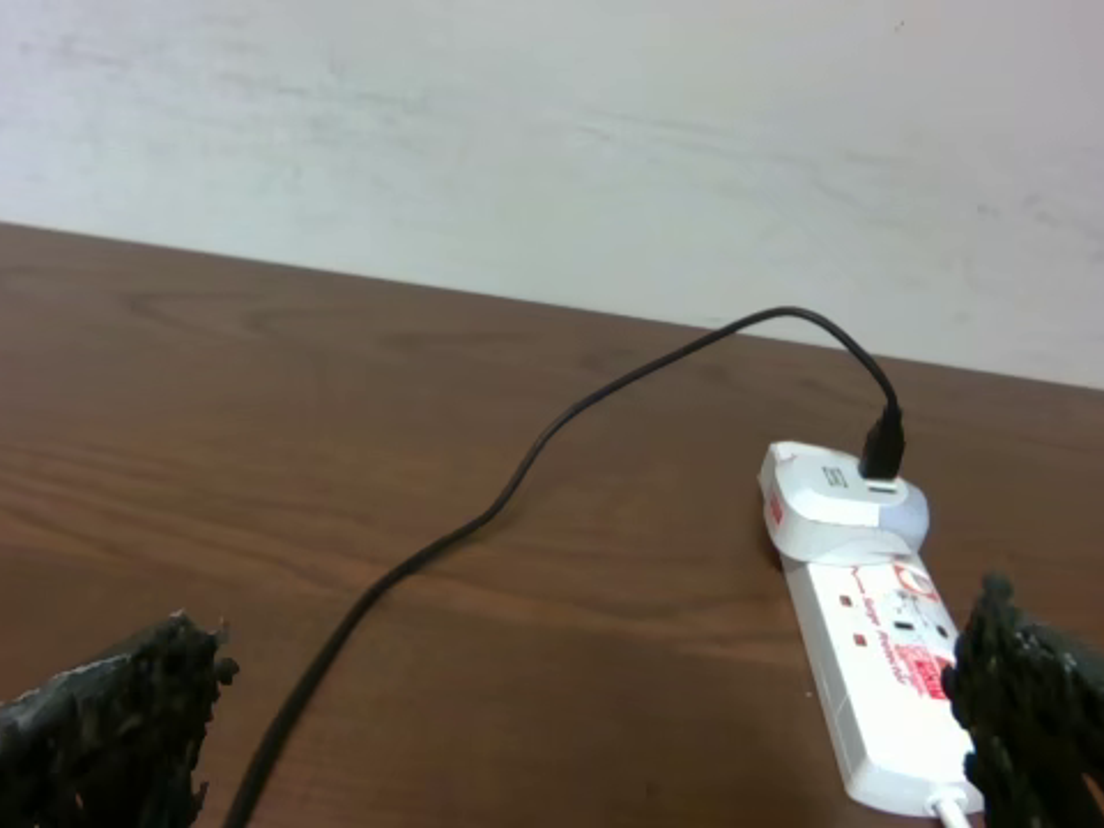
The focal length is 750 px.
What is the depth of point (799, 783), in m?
0.269
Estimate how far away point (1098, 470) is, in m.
0.486
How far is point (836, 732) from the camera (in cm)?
28.5
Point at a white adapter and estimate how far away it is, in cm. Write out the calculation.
Pixel: (845, 520)
Edge pixels: (809, 649), (943, 609)
Size in the image = √((943 - 809)² + (649 - 609)²) = 140 px
True size ≈ 5.9 cm
Depth = focal length · true size / size in the image = 750 · 5.9 / 140 = 31.6 cm
